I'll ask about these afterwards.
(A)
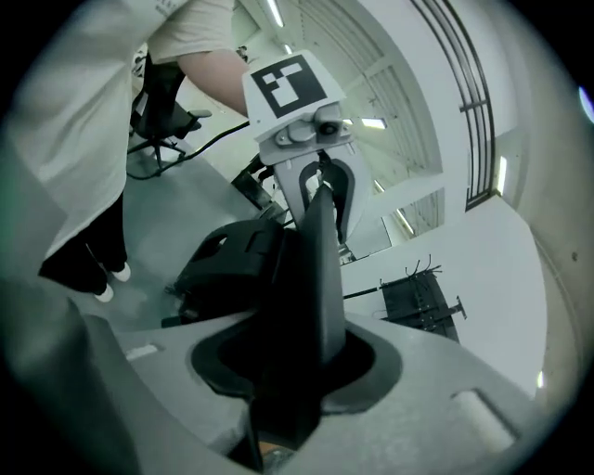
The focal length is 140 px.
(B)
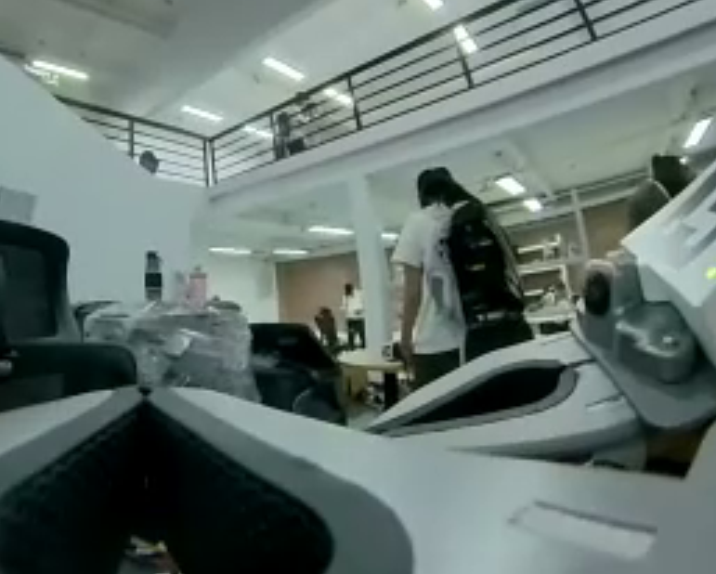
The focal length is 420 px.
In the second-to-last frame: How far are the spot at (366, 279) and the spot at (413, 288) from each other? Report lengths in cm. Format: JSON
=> {"answer_cm": 81}
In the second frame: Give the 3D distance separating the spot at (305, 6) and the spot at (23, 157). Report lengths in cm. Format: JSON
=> {"answer_cm": 505}
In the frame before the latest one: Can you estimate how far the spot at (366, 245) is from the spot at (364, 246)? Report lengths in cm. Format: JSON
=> {"answer_cm": 4}
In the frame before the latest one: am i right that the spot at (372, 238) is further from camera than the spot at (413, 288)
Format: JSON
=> {"answer": true}
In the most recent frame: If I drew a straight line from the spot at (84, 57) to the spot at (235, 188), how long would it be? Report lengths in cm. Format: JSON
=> {"answer_cm": 434}
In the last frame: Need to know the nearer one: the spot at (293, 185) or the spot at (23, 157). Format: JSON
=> {"answer": "spot at (23, 157)"}
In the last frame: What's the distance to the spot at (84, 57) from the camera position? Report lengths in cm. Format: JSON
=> {"answer_cm": 593}
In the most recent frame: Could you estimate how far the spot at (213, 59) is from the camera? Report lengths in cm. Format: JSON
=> {"answer_cm": 660}
